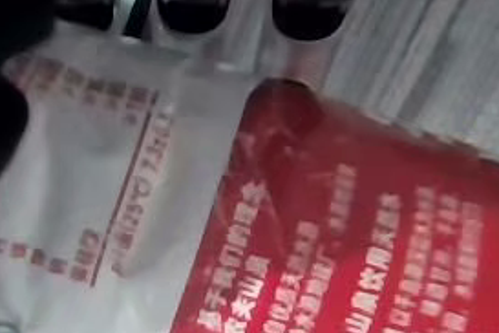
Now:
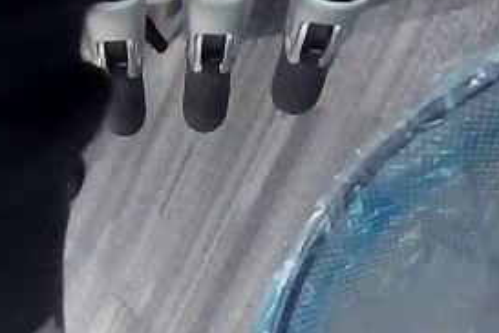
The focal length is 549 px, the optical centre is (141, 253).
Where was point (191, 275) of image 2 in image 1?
hidden
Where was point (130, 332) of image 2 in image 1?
hidden
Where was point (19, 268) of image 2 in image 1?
on the gripper
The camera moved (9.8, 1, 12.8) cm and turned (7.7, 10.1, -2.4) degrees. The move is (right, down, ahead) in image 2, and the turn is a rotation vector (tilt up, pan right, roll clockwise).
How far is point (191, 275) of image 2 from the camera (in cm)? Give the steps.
Match in image 1: hidden, so can't triangulate
Estimated depth ≈ 72.4 cm
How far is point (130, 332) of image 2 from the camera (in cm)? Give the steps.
Match in image 1: hidden, so can't triangulate
Estimated depth ≈ 77.5 cm
